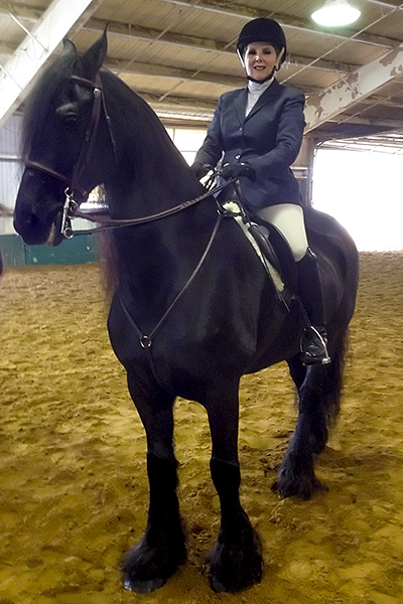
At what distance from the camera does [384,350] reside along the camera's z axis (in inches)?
204

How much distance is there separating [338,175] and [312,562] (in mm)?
19367

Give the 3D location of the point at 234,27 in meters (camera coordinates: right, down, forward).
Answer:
(0.53, -4.46, 8.52)

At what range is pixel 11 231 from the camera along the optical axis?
12.2 meters

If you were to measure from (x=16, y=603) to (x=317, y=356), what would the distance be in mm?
1616

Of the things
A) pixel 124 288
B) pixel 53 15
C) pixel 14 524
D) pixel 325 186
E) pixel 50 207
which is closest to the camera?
pixel 50 207

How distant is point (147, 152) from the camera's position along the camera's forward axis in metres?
1.87

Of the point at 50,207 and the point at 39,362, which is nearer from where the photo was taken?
the point at 50,207

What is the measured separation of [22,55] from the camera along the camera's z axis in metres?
7.96

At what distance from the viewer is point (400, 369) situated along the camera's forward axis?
15.1ft

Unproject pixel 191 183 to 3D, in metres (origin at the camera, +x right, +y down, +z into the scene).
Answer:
(-0.04, -0.46, 2.04)

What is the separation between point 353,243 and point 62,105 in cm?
209

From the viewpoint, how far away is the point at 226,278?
1988mm

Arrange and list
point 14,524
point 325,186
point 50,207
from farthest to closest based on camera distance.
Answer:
point 325,186 > point 14,524 > point 50,207

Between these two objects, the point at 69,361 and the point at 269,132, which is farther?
the point at 69,361

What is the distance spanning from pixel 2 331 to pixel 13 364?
1.34 m

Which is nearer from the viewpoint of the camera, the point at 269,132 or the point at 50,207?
the point at 50,207

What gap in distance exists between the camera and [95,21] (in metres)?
7.70

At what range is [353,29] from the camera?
9328 millimetres

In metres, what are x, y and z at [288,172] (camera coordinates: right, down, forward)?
(0.40, -0.60, 2.43)

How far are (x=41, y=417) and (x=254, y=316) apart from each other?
2.28 metres

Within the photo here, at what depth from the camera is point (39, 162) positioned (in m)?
1.62

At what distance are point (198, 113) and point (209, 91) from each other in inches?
42.6
